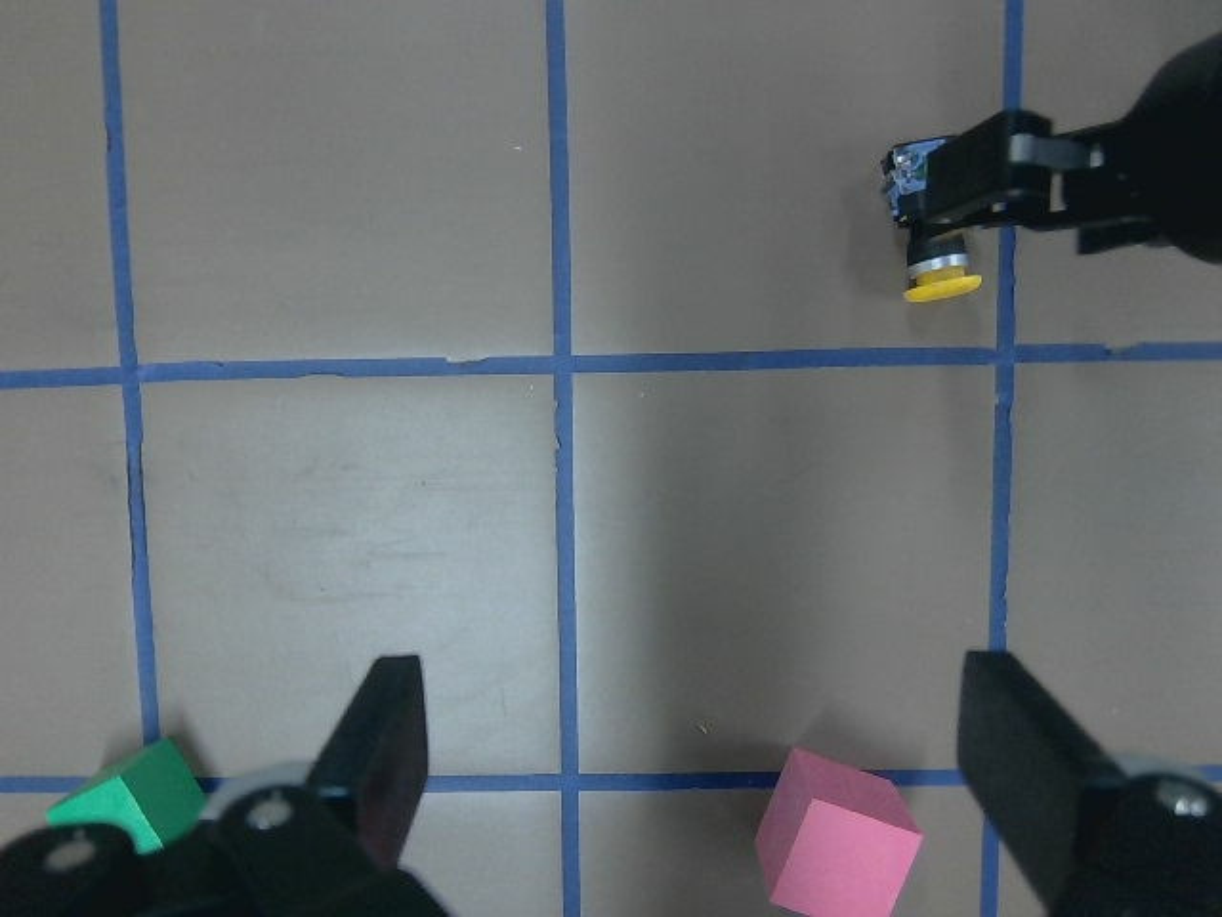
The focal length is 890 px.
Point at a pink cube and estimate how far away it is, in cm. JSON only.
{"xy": [837, 841], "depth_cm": 44.9}
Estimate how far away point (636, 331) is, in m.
0.48
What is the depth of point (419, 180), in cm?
47.9
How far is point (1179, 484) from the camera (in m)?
0.49
